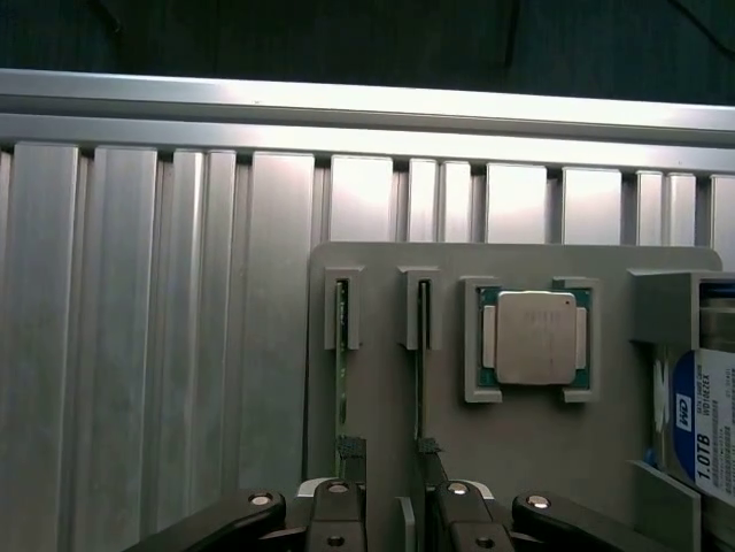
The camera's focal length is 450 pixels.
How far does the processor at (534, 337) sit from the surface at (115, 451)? 211 mm
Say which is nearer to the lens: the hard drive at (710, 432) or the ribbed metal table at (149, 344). the hard drive
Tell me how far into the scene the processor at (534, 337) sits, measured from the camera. 208 mm
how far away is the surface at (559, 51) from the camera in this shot 1121 mm
